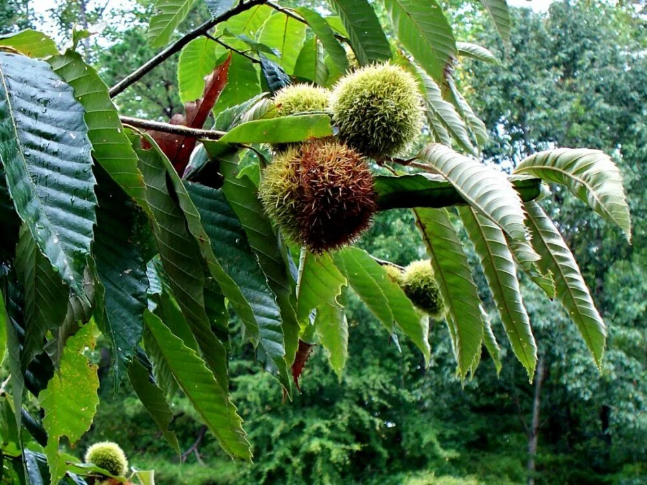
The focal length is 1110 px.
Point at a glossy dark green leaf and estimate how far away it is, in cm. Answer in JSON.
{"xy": [178, 260], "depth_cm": 56.1}
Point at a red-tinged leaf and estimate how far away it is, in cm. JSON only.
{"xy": [191, 119], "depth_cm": 65.4}
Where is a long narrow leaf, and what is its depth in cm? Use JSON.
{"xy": [503, 284], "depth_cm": 66.2}
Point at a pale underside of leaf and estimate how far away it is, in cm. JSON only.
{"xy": [567, 280], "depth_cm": 65.7}
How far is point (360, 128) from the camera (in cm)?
61.2
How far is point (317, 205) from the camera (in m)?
0.60
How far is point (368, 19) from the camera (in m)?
0.71
